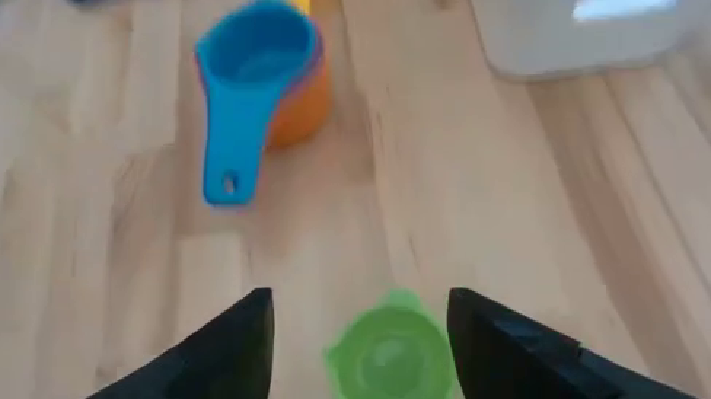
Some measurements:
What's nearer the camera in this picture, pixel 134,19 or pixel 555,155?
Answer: Pixel 555,155 sits closer.
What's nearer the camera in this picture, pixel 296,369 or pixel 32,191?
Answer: Pixel 296,369 sits closer.
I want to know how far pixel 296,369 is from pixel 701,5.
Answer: roughly 309 millimetres
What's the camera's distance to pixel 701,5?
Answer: Roughly 288 millimetres.
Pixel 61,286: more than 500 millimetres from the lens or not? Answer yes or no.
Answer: No
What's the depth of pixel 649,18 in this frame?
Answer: I'd say 290 millimetres.
